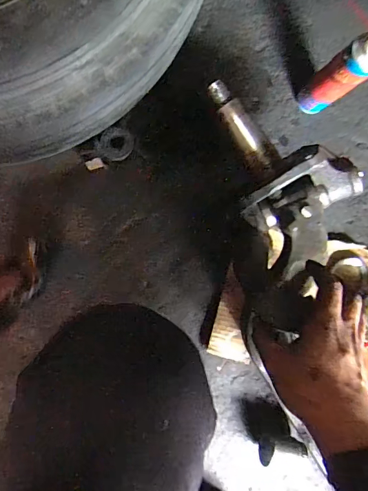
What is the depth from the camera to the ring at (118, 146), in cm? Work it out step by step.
Edges: (97, 144), (134, 144)
Physical size across the line of sight ≈ 6.1 cm
Size in pixels = 134 - 97 = 37 px
Focal length ≈ 380 px
Distance from the camera = focal length · physical size / size in pixels = 380 · 6.1 / 37 = 62.6 cm
